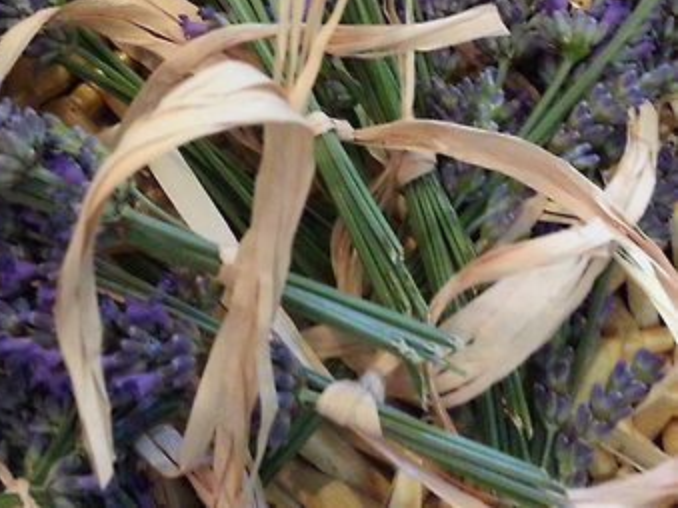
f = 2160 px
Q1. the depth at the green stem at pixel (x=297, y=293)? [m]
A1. The camera is 0.479 m from the green stem at pixel (x=297, y=293).

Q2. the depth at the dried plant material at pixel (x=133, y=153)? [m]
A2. The camera is 0.436 m from the dried plant material at pixel (x=133, y=153).

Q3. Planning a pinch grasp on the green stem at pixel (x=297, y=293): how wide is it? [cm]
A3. I'd estimate 0.7 cm.

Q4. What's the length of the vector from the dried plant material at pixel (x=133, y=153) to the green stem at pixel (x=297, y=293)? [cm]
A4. Around 6.4 cm, point to point.

